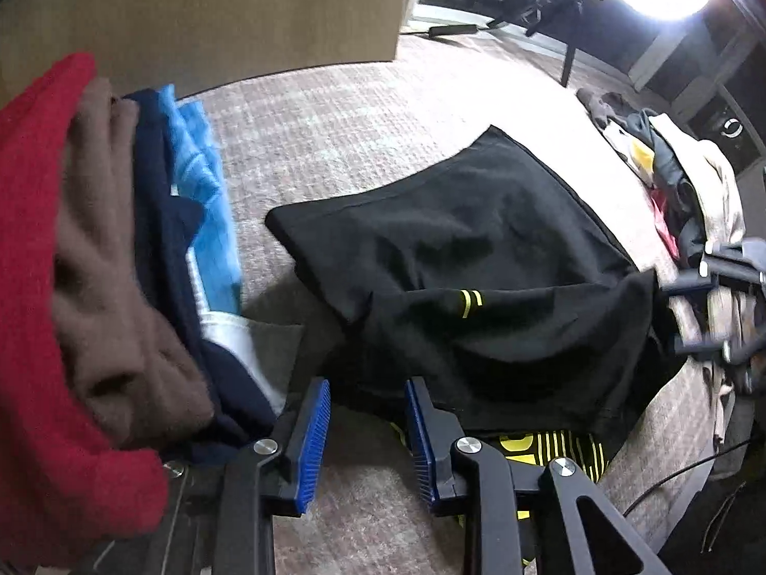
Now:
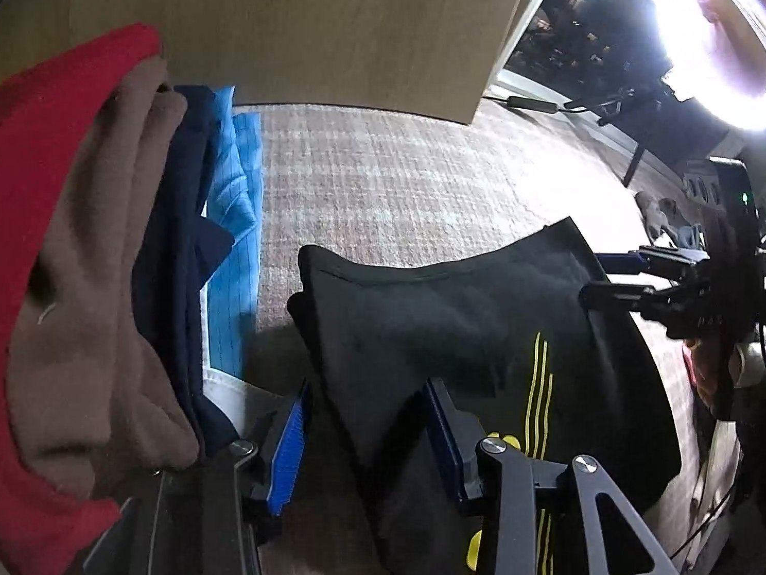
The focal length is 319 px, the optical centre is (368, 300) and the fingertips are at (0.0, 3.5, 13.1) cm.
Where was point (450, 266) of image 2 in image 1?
[402, 183]
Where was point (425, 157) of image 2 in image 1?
[358, 97]
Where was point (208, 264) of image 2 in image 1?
[190, 230]
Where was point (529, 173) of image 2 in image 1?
[461, 90]
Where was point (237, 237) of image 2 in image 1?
[207, 203]
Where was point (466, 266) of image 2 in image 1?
[417, 180]
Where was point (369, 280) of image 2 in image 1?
[332, 210]
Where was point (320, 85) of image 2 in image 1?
[248, 61]
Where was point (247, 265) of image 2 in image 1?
[222, 223]
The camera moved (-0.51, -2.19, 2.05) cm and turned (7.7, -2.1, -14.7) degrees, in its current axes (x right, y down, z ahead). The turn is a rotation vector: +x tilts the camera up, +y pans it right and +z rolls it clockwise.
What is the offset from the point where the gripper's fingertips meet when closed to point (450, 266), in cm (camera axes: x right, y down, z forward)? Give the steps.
In image 1: (402, 183)
Lens distortion: too large to triangulate
Depth: about 17.2 cm
Right of the camera: about 4.6 cm
Down from the camera: about -1.9 cm
From the fingertips = (right, down, depth) - fingertips = (4.6, -1.9, 17.2) - (0.0, 3.5, 13.1) = (4.6, -5.4, 4.1) cm
Is that point where the fingertips would close? no
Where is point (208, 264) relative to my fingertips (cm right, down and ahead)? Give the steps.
In image 1: (190, 230)
Lens distortion: too large to triangulate
Depth: about 11.8 cm
Right of the camera: about -6.5 cm
Down from the camera: about -1.5 cm
From the fingertips = (right, down, depth) - fingertips = (-6.5, -1.5, 11.8) - (0.0, 3.5, 13.1) = (-6.5, -5.0, -1.3) cm
Is that point where the fingertips would close? no
